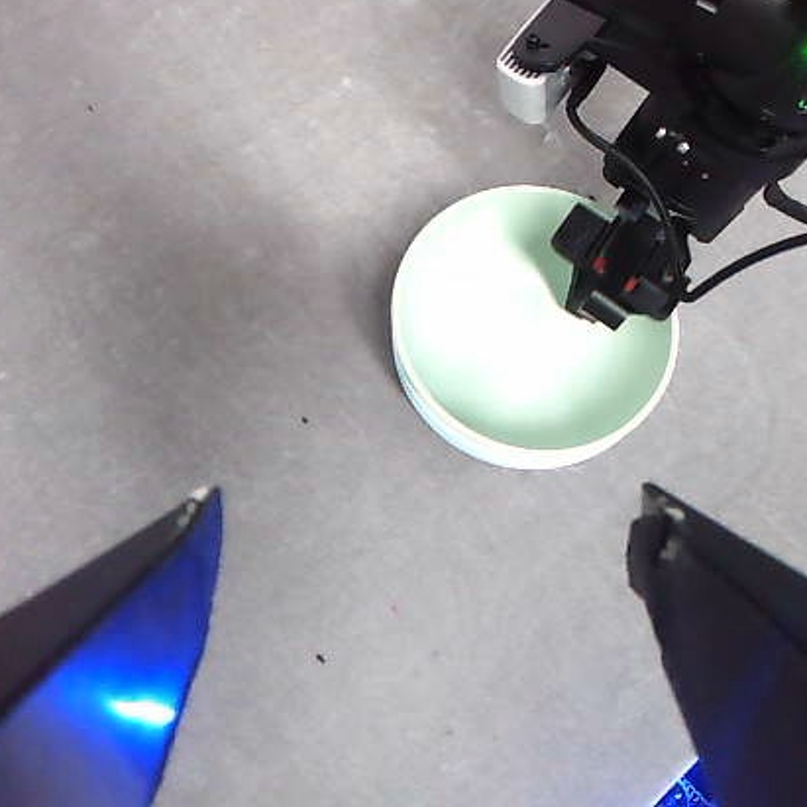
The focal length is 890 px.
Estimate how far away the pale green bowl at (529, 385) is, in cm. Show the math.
Actual size ≈ 13.8 cm
Edges: (438, 217), (608, 448)
Apparent size = √((608 - 438)² + (448 - 217)²) = 287 px
Distance from the camera = focal length · actual size / apparent size = 890 · 13.8 / 287 = 42.8 cm
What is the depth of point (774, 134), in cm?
33.0
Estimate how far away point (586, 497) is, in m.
0.477
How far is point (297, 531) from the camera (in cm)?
46.6
